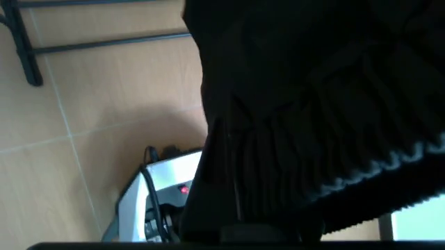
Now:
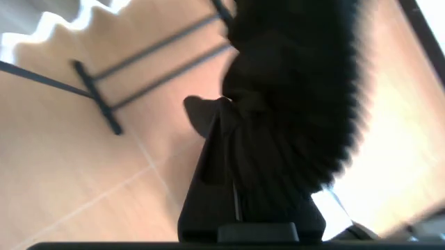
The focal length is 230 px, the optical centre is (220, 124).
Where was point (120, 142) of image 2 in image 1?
[35, 96]
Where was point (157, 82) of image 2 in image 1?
[107, 40]
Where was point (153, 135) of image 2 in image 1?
[82, 101]
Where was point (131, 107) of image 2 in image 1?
[64, 59]
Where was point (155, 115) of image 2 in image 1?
[92, 78]
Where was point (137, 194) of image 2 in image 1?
[38, 164]
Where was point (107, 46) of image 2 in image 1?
out of view
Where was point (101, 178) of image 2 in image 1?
out of view
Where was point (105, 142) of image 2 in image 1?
[11, 89]
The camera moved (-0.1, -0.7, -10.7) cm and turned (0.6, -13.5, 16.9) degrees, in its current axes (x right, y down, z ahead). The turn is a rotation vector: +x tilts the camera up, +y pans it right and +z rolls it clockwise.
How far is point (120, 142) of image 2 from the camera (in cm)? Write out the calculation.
In image 1: (35, 96)
Lens distortion: small
Corrected for the turn = (35, 96) rotated by (-0.6, 13.5, -16.9) degrees = (111, 142)
Parallax in x = 111 - 120 = -9 px, too small to triangulate
Estimated depth: about 111.5 cm
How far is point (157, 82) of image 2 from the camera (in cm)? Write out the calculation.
In image 1: (107, 40)
Lens distortion: small
Corrected for the turn = (107, 40) rotated by (-0.6, 13.5, -16.9) degrees = (151, 76)
Parallax in x = 151 - 157 = -6 px, too small to triangulate
Estimated depth: about 114.2 cm
